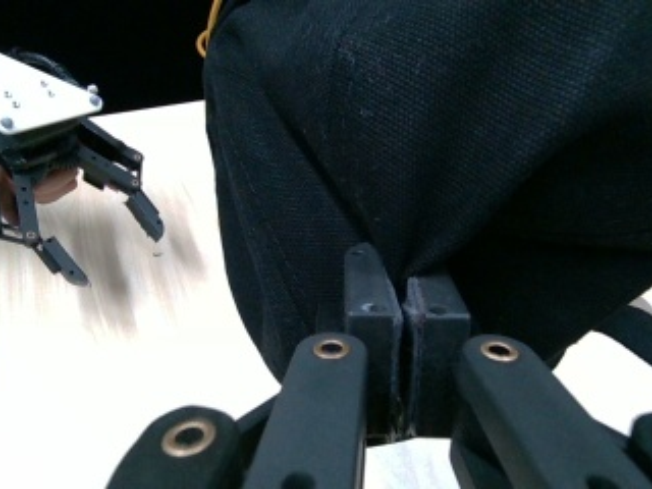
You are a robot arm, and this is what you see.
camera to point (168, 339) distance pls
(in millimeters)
361 millimeters
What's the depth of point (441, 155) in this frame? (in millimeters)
81 millimeters
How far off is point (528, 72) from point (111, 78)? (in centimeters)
127.1 centimeters
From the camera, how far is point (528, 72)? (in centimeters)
7.2 centimeters
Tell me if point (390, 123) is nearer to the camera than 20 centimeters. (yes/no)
yes
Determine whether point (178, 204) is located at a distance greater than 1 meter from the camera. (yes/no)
no
